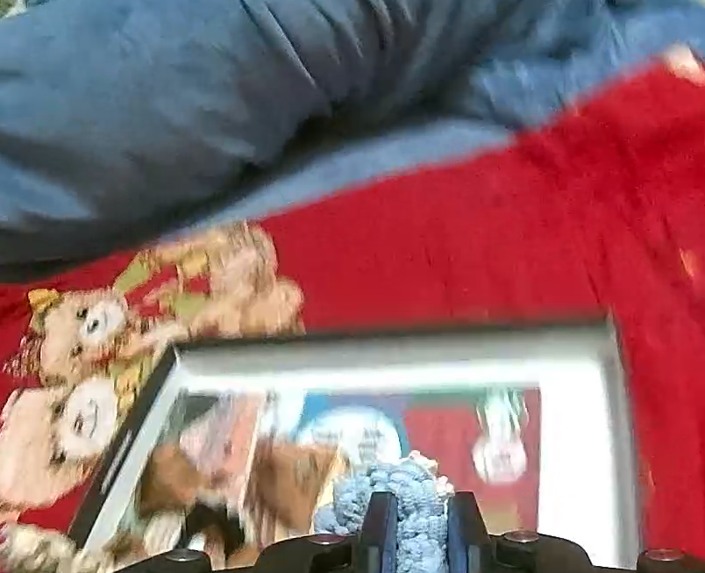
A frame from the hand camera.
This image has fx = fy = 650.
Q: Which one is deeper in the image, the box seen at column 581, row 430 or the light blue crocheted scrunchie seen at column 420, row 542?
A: box
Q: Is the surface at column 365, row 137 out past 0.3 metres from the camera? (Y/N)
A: Y.
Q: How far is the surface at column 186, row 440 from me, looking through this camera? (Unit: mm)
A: 437
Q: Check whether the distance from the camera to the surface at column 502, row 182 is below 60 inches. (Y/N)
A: Y.
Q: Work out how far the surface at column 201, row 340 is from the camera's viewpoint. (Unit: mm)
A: 475
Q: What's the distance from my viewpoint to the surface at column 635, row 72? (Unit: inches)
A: 24.3
